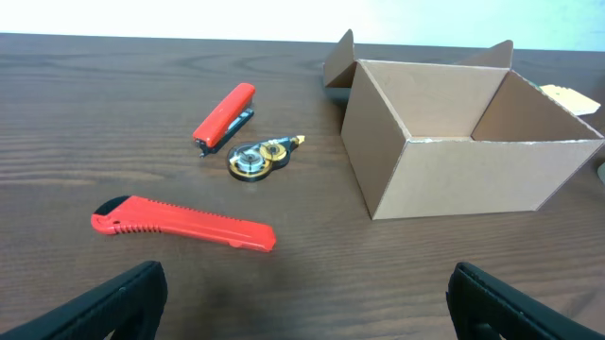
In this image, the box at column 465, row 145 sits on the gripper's right.
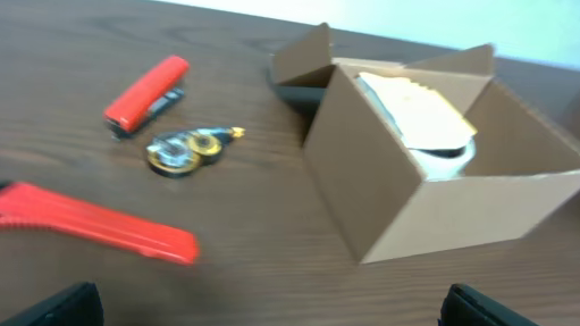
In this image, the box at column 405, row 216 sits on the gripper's right.
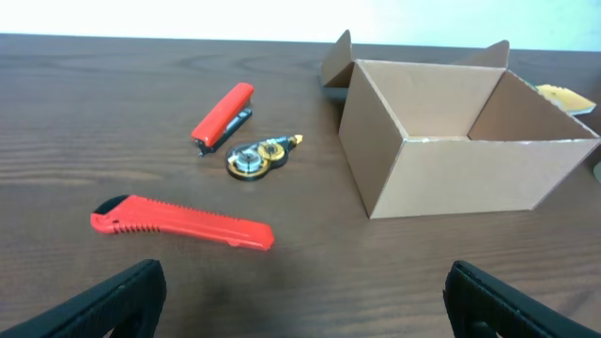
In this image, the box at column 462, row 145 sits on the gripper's right.
